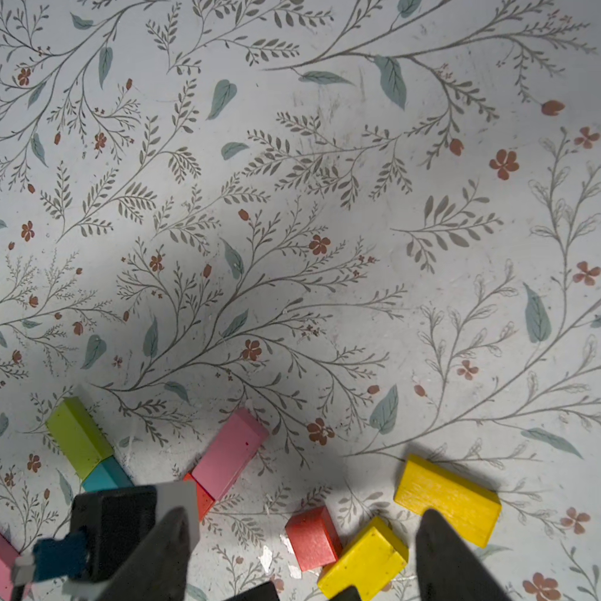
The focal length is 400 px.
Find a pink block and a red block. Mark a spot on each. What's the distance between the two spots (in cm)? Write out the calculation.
Pink block: pixel (239, 438), depth: about 29.1 cm
Red block: pixel (310, 528), depth: about 27.6 cm
Difference across the image: about 7.5 cm
Depth difference = 29.1 - 27.6 = 1.5 cm
Straight-line distance = sqrt(difference across the image^2 + depth difference^2) = sqrt(7.5^2 + 1.5^2) = 7.6 cm
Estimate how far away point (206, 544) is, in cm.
31.7
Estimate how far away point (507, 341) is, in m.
0.252
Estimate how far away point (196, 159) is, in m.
0.316
